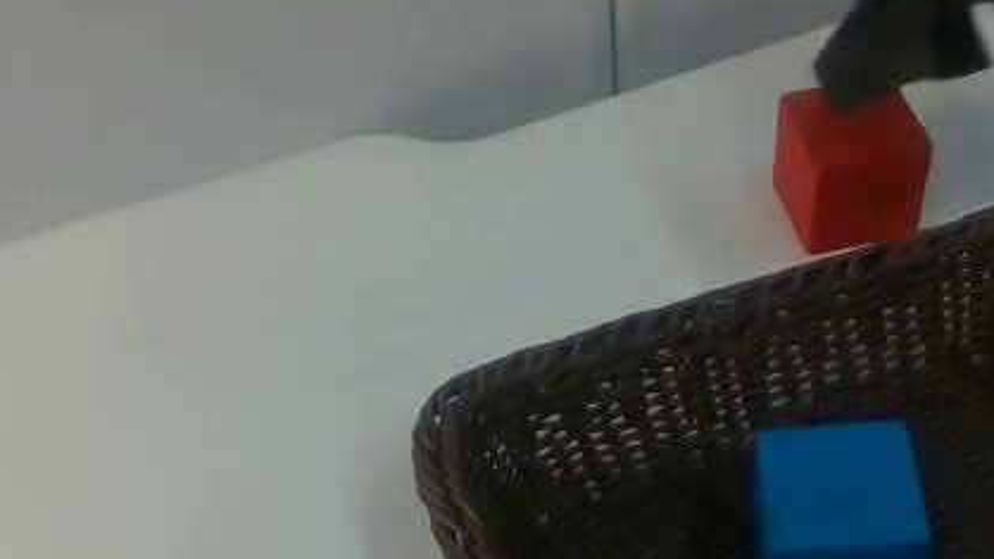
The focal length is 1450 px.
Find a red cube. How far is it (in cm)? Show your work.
Location: (852, 170)
Edges: (776, 172), (928, 172)
Size in the image = 928 - 776 = 152 px
Actual size ≈ 6.4 cm
Distance from the camera = focal length · actual size / size in the image = 1450 · 6.4 / 152 = 61.1 cm
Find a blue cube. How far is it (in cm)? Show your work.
Location: (842, 517)
Edges: (760, 532), (926, 520)
Size in the image = √((926 - 760)² + (532 - 520)²) = 166 px
Actual size ≈ 5.2 cm
Distance from the camera = focal length · actual size / size in the image = 1450 · 5.2 / 166 = 45.4 cm
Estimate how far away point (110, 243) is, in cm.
66.9
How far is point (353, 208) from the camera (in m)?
0.671
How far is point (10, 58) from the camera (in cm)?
60.7
